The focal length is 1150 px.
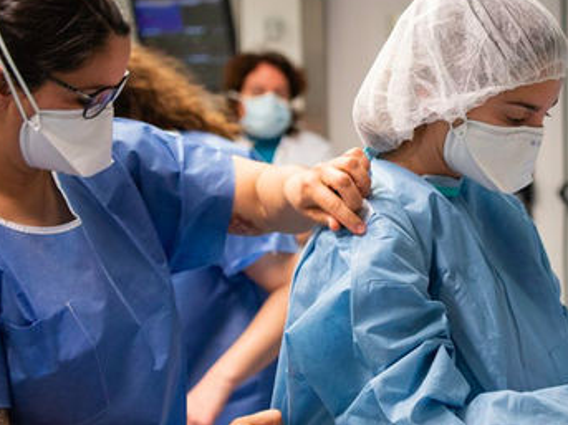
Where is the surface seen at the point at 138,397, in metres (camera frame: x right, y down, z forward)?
(-0.19, 0.24, 1.48)

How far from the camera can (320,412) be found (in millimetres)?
1284

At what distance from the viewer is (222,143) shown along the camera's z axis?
195 cm

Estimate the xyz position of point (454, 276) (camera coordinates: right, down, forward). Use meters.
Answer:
(0.19, 0.07, 1.26)

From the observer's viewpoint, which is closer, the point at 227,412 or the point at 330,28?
the point at 227,412

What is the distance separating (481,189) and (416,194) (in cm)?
17

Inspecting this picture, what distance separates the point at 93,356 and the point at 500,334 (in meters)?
0.51

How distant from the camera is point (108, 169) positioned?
1592mm

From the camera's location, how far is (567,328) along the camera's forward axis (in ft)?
4.54

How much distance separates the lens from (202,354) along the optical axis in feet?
6.92

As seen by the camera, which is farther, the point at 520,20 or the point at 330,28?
the point at 330,28

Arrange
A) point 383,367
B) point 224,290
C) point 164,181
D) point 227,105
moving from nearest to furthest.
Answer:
point 383,367, point 164,181, point 224,290, point 227,105

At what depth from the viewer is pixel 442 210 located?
1275mm

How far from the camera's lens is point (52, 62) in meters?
1.39

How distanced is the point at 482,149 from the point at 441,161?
6 centimetres

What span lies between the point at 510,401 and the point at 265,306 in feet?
3.16

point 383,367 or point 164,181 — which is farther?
point 164,181

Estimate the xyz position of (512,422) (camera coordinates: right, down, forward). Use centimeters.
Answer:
(22, 21, 111)

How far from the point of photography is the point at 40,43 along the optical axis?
137 centimetres

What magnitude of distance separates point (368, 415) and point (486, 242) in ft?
1.00

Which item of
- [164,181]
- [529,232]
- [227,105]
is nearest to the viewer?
[529,232]

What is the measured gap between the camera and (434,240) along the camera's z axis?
127cm

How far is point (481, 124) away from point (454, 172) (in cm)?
8
